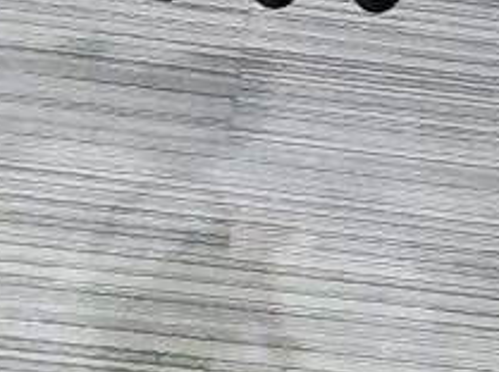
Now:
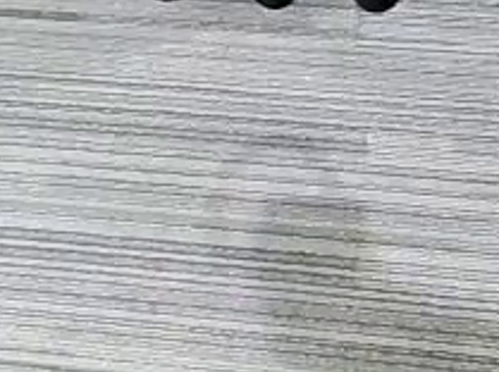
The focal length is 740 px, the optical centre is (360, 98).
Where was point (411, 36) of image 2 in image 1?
[283, 131]
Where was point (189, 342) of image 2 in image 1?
out of view
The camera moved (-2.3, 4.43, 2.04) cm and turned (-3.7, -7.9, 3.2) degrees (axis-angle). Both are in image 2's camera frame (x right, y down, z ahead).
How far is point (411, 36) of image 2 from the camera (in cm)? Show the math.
Match in image 1: (283, 131)
Lens distortion: small
Corrected for the turn = (283, 131) rotated by (3.7, 7.9, -3.2) degrees = (386, 84)
Disparity in y = 84 - 36 = 48 px
Pixels from centre = 84 - 98 = -14 px
Depth = (focal length * move down - pixels from centre * move ahead) / disparity = (740 * 4.43 - (-14) * 2.04) / 48 = (3278.2 - (-28.56)) / 48 = 3306.76 / 48 = 68.9 cm
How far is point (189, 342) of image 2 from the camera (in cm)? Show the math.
Match in image 1: out of view, so can't triangulate
Estimated depth ~ 57.4 cm
